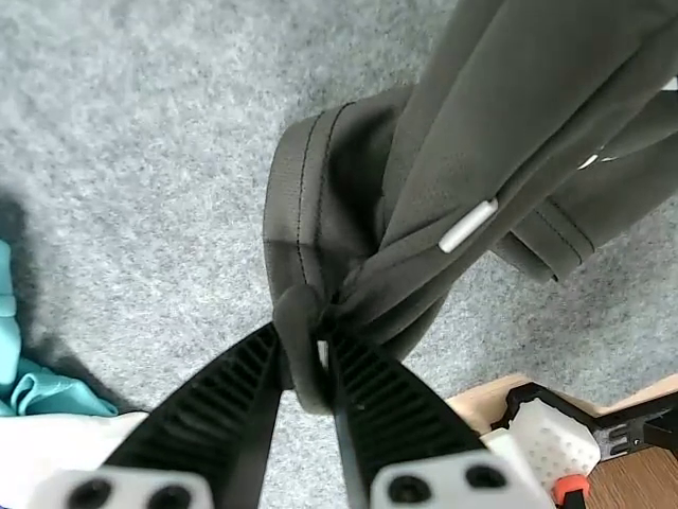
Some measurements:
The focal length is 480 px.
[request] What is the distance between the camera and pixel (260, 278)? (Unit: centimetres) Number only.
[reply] 19.4
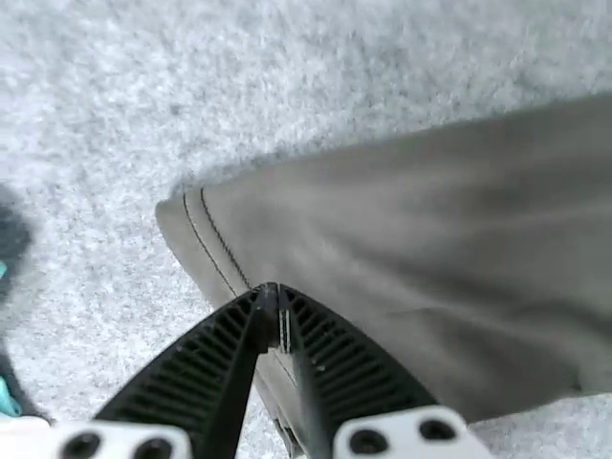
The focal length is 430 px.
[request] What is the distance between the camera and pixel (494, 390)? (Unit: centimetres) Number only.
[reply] 21.1
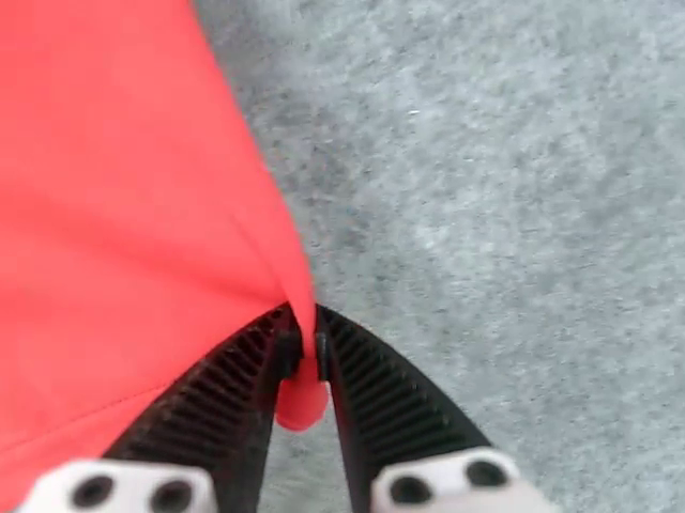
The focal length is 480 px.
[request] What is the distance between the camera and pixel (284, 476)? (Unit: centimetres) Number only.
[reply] 20.6
